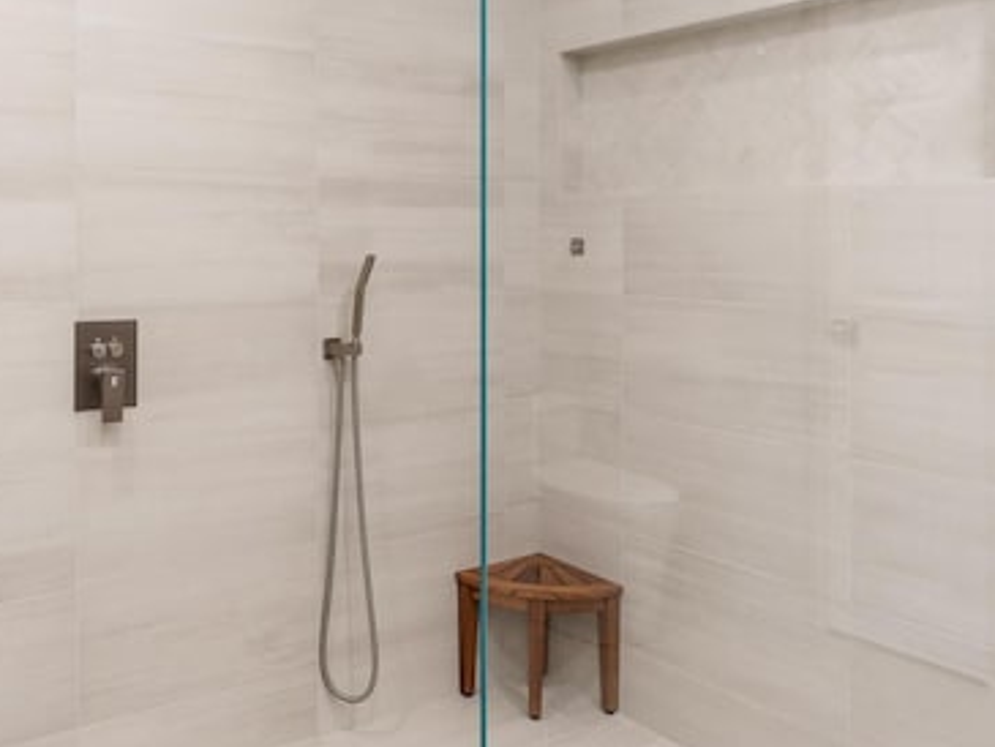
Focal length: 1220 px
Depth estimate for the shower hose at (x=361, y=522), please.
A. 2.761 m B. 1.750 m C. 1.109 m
A. 2.761 m
